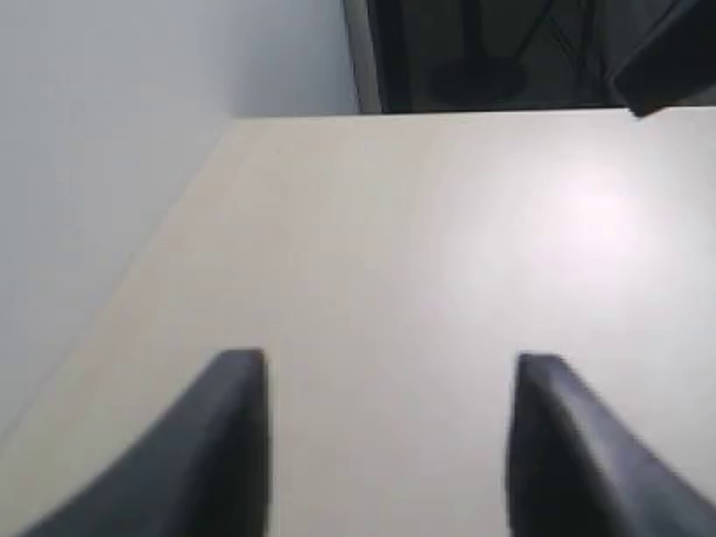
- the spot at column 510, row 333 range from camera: 25 inches.
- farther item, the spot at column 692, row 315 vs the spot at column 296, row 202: The spot at column 296, row 202.
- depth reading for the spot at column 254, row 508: 4 inches.
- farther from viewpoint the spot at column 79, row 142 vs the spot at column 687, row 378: The spot at column 79, row 142.
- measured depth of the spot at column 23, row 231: 25 inches.
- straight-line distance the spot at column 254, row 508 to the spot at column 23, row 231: 22 inches.
